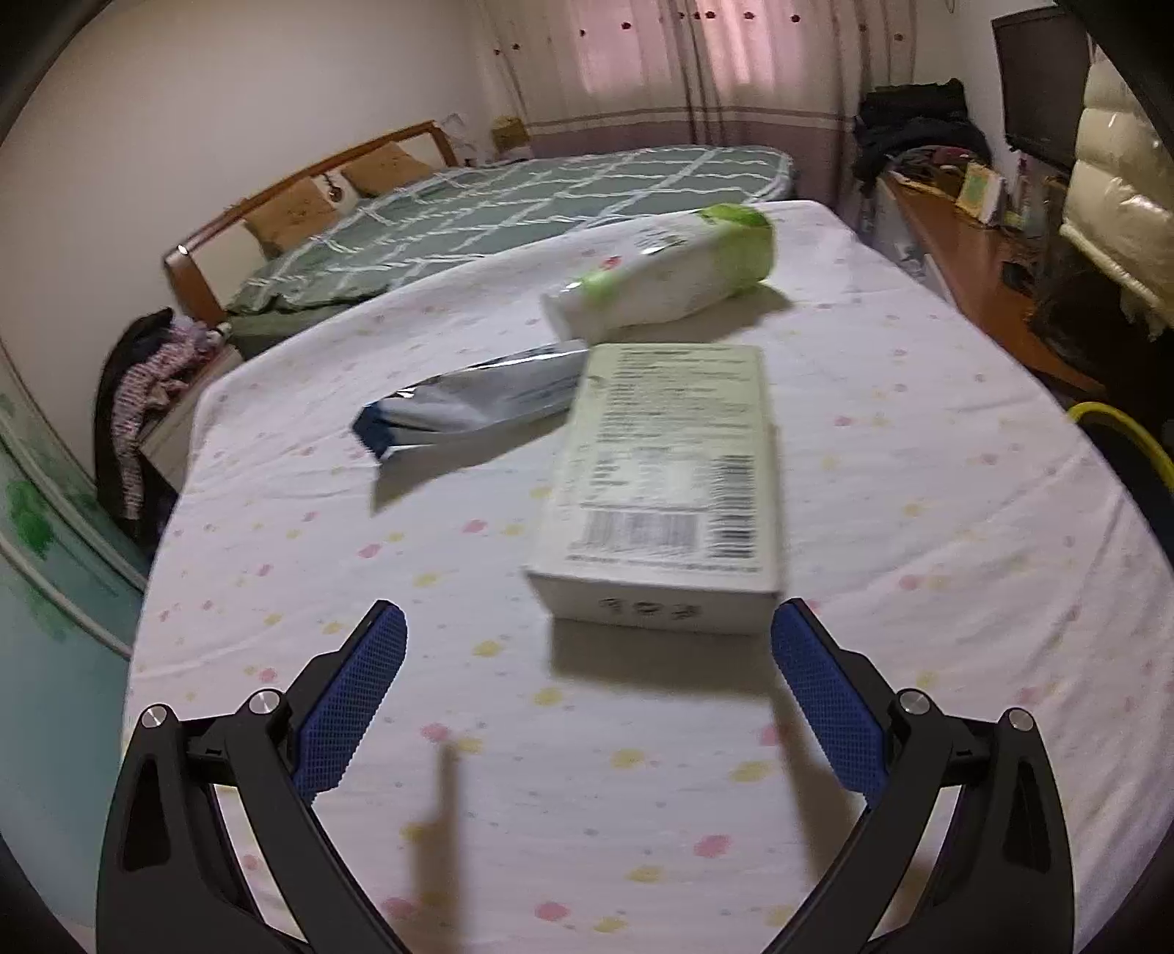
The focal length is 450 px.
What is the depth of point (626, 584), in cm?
11.8
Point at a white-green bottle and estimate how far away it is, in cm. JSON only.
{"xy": [668, 276], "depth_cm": 22.4}
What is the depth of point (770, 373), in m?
0.210
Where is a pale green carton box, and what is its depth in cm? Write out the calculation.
Pixel: (665, 485)
Edge pixels: (554, 479), (781, 491)
Span in pixels = sqrt((781 - 554)^2 + (491 - 479)^2) = 227 px
Actual span: about 7.1 cm
Depth = focal length * actual span / span in pixels = 450 * 7.1 / 227 = 14.1 cm
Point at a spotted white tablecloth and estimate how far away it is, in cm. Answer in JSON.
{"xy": [514, 734], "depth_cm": 12.3}
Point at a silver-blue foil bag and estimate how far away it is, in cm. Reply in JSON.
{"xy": [470, 408], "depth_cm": 20.7}
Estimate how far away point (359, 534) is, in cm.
18.9
